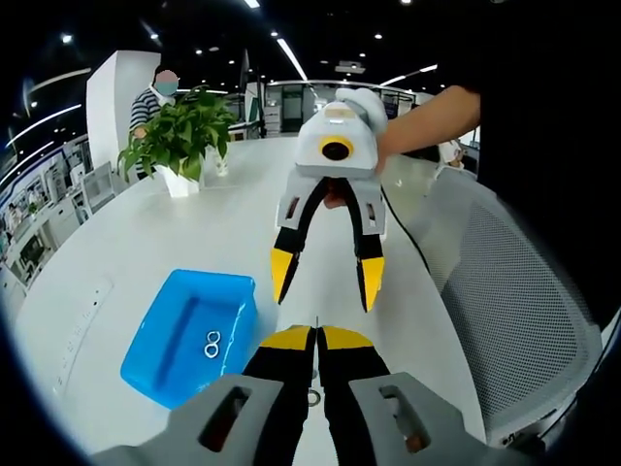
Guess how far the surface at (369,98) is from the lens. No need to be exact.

15 cm

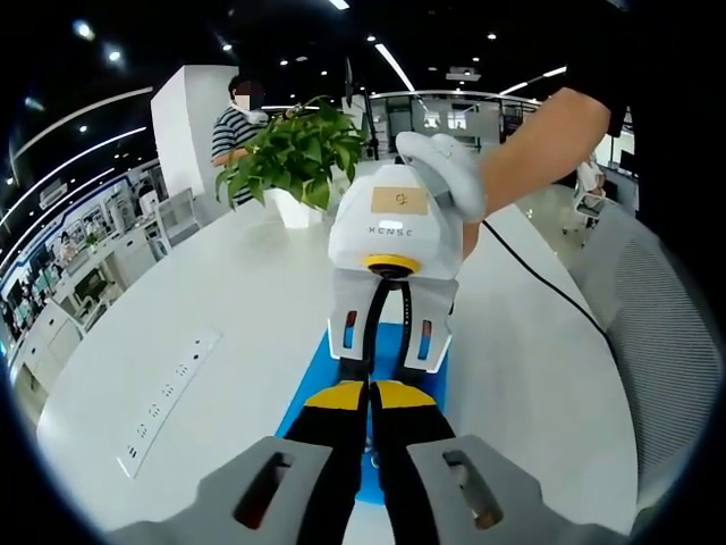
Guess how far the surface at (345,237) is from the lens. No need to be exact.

11 cm

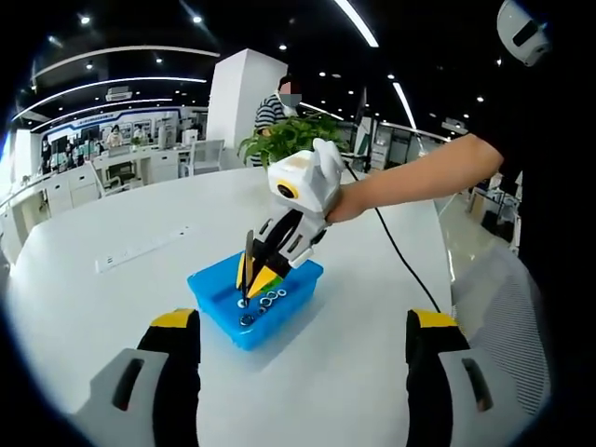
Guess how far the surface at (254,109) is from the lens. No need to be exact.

288 cm

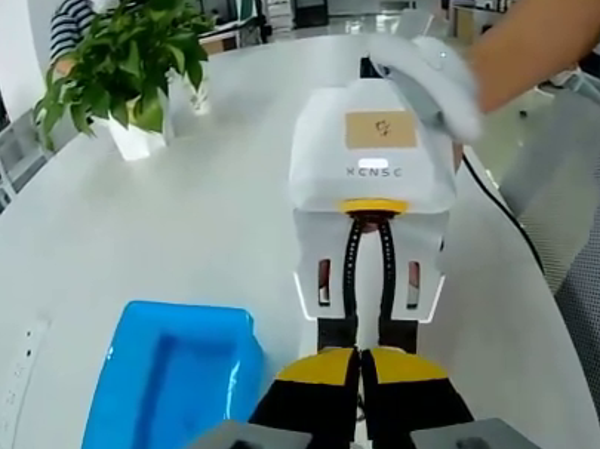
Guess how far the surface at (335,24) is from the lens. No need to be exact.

510 cm

